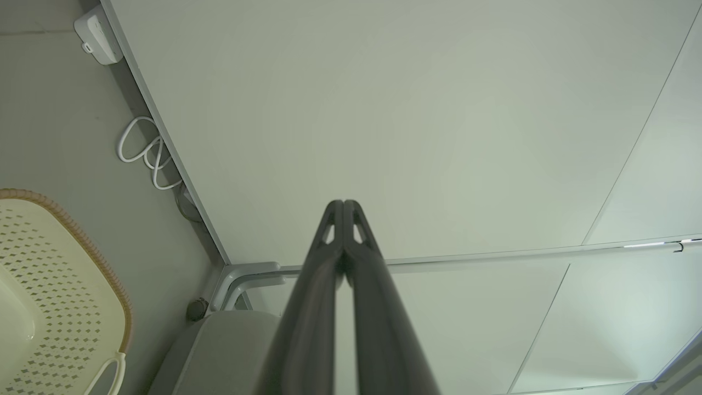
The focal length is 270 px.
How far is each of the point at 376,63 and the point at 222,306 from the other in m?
0.84

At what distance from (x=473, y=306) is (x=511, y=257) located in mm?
279

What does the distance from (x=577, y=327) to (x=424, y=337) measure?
635 mm

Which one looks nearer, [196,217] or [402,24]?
[402,24]

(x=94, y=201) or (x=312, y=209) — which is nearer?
(x=94, y=201)

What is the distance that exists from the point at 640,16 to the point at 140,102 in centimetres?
112.2

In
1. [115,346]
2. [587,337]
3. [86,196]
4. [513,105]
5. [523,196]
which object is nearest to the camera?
[115,346]

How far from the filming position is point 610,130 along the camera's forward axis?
2.066 feet

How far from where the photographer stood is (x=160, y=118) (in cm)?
61.3

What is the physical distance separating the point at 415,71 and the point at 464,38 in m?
0.11

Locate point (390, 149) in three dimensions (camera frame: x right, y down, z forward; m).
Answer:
(0.102, -0.098, 0.662)

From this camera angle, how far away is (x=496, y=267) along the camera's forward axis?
0.89 meters

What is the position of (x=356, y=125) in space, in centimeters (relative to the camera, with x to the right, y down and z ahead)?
(1.7, -14.8, 62.7)

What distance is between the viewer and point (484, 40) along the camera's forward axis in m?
0.53

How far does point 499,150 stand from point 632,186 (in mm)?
427

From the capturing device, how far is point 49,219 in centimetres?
31.2

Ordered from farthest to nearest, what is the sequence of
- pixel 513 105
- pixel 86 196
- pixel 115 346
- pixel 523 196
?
1. pixel 523 196
2. pixel 513 105
3. pixel 86 196
4. pixel 115 346

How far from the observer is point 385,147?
659mm

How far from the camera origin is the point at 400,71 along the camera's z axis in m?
0.56

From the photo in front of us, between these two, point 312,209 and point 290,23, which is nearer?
point 290,23

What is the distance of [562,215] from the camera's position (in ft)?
2.57

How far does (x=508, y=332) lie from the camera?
1116mm

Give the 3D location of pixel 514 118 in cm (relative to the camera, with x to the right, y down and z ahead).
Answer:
(38.4, -16.4, 61.8)
